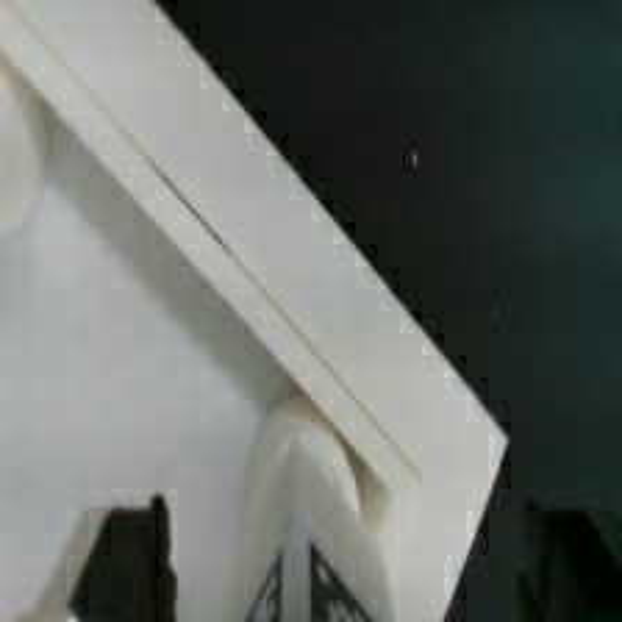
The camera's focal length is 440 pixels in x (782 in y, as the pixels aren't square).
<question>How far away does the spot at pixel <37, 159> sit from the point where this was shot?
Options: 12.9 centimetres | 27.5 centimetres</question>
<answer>12.9 centimetres</answer>
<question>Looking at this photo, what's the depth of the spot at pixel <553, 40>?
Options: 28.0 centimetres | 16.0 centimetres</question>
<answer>16.0 centimetres</answer>
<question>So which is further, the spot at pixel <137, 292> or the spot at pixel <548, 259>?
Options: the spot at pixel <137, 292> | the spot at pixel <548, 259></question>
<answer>the spot at pixel <548, 259></answer>
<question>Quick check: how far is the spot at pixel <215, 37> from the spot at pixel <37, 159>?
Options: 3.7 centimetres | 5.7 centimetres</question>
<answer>5.7 centimetres</answer>
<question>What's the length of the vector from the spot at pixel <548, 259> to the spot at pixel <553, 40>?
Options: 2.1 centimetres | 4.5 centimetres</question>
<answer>4.5 centimetres</answer>
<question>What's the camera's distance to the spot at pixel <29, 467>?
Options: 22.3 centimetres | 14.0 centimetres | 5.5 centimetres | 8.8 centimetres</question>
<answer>14.0 centimetres</answer>
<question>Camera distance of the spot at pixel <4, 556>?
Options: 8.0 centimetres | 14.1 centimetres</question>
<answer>14.1 centimetres</answer>
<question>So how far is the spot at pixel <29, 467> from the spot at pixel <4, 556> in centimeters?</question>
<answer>1.9 centimetres.</answer>
